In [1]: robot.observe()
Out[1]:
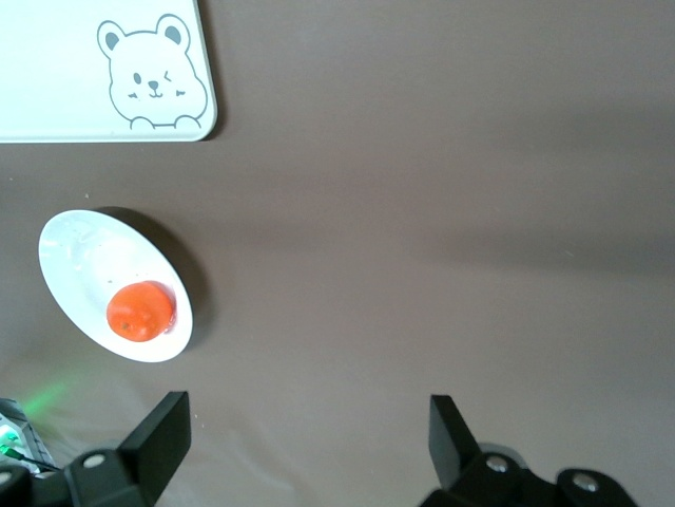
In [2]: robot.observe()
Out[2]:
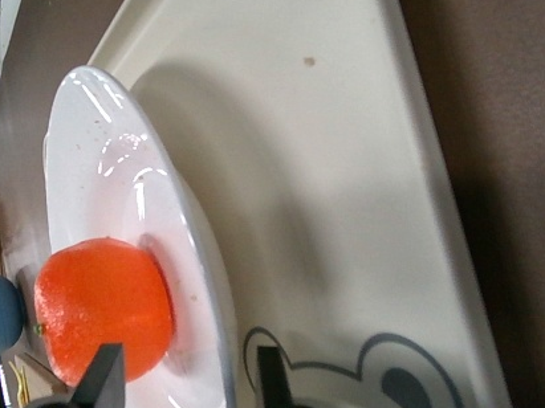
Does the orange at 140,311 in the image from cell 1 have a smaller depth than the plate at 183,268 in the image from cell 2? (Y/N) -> N
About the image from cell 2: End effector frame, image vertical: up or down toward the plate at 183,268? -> up
